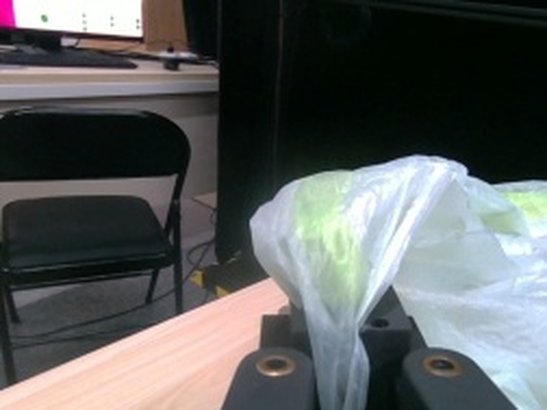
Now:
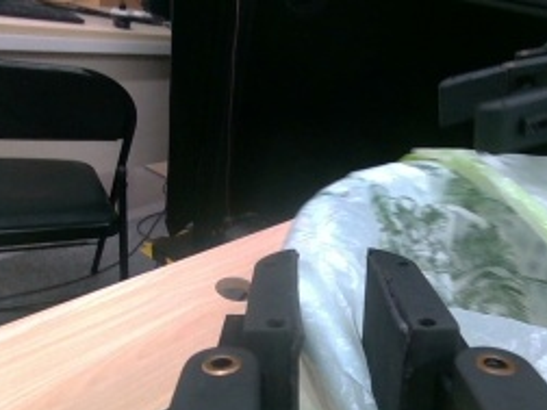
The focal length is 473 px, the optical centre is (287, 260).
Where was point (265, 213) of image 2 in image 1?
hidden
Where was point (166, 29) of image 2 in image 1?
[212, 68]
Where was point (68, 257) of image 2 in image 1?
[124, 287]
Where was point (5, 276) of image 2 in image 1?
[67, 307]
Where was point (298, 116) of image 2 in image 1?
[342, 143]
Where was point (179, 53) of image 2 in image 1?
[226, 89]
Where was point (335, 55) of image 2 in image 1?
[377, 82]
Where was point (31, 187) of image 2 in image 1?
[93, 223]
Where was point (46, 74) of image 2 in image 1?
[110, 118]
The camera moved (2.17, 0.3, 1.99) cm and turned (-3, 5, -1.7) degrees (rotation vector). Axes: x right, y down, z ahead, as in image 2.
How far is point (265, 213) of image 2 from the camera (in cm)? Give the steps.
Match in image 1: hidden, so can't triangulate
Depth ≈ 178.1 cm
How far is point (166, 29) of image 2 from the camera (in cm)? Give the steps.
Match in image 1: (212, 68)
Lens distortion: small
With the camera's turn undone = (212, 68) rotated by (3, -5, 1.7) degrees = (173, 32)
Disparity in x = 173 - 166 = 7 px, too small to triangulate
Depth ≈ 176.5 cm
